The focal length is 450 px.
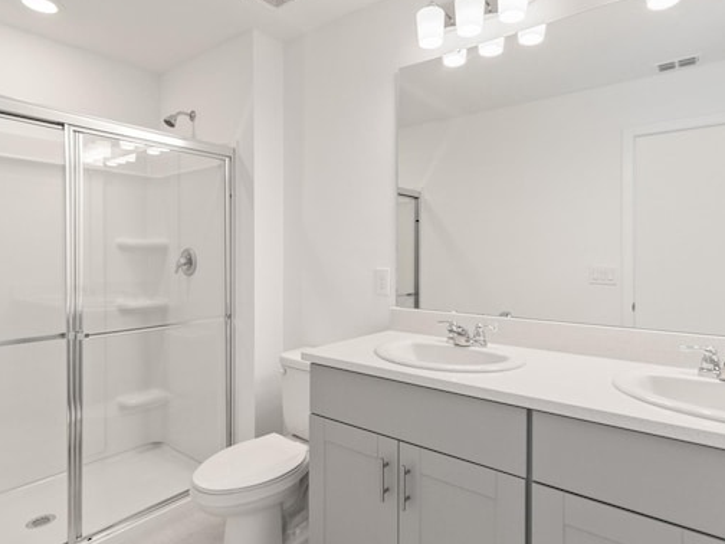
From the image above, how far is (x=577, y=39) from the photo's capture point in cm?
154

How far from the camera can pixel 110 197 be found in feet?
7.16

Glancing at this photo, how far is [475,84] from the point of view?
5.88 ft

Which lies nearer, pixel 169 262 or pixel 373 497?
pixel 373 497

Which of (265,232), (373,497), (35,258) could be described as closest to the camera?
(373,497)

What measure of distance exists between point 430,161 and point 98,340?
174 cm

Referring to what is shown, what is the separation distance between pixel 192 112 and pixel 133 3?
0.66m

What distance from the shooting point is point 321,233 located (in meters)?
2.31

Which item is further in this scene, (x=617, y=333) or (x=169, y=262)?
(x=169, y=262)

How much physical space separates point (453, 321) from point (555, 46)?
3.61 ft

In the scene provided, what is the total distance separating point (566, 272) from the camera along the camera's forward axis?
159 centimetres

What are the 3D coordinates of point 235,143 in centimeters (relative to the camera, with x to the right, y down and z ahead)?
(-69, -70, 244)

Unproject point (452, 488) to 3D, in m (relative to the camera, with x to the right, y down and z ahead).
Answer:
(0.25, 0.59, 1.23)

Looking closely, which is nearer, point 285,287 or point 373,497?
point 373,497

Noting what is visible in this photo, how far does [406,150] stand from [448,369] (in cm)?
107

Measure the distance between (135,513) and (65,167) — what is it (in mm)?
1570

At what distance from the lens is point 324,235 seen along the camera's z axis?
230cm

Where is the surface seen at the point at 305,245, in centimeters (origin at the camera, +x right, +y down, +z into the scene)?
(-30, -14, 239)

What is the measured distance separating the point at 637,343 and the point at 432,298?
2.59ft

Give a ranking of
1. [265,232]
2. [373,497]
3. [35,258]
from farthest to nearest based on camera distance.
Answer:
[265,232] → [35,258] → [373,497]

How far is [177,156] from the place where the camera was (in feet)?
7.70

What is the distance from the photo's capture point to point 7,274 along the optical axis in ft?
6.59

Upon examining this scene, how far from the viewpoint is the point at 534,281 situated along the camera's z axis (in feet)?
5.45
